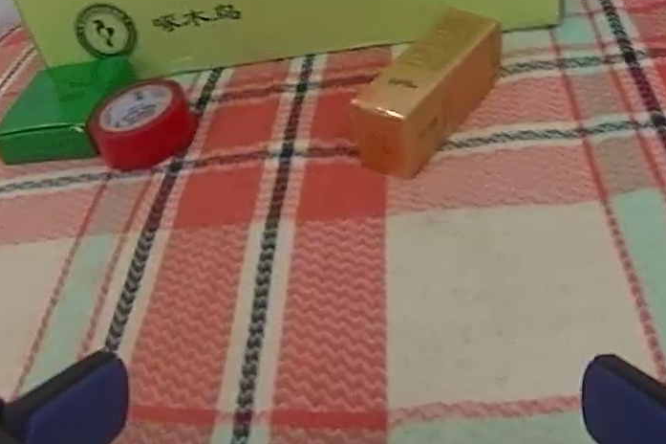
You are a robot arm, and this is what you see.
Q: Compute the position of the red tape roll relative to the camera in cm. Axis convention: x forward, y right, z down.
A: (29.8, -8.9, -2.6)
